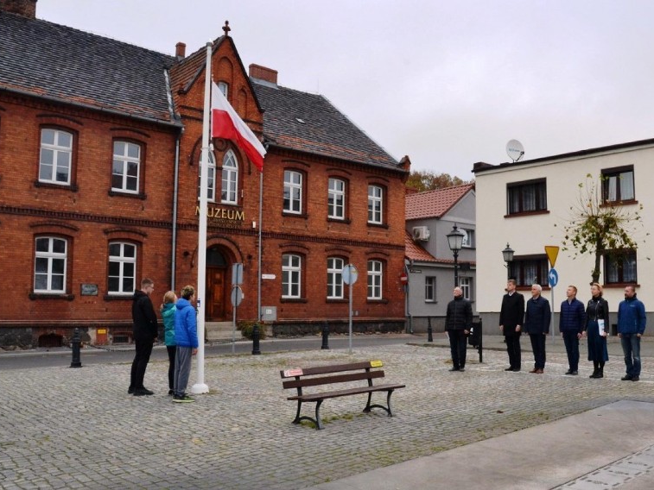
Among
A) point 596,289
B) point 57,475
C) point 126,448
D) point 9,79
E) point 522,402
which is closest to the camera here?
point 57,475

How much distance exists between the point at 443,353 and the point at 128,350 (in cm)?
1021

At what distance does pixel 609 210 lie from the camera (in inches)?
966

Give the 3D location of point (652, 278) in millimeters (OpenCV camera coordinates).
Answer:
(12207, 1246, 24807)

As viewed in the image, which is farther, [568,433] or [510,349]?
[510,349]

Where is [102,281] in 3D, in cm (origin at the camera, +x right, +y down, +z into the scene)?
(-793, 130, 2378)

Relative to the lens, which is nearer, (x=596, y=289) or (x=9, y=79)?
(x=596, y=289)

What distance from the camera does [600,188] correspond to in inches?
1036

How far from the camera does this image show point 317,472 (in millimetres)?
6378

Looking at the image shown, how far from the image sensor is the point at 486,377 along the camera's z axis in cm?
1353

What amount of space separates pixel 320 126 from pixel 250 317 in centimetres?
1087

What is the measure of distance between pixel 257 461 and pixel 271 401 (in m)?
3.87

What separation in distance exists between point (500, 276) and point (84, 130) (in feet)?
59.3

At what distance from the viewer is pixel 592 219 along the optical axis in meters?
22.9

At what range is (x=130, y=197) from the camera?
24.7 m

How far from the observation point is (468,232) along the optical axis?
4026cm

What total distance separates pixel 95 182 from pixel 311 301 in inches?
419

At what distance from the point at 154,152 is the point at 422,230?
694 inches

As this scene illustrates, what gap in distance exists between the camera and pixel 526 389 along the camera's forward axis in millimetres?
11763

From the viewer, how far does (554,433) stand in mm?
7882

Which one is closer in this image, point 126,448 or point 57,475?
point 57,475

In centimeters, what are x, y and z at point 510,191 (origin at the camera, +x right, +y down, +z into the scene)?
(820, -242, 2977)

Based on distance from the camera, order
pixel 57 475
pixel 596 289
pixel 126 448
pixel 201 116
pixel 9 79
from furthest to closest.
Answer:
pixel 201 116 → pixel 9 79 → pixel 596 289 → pixel 126 448 → pixel 57 475
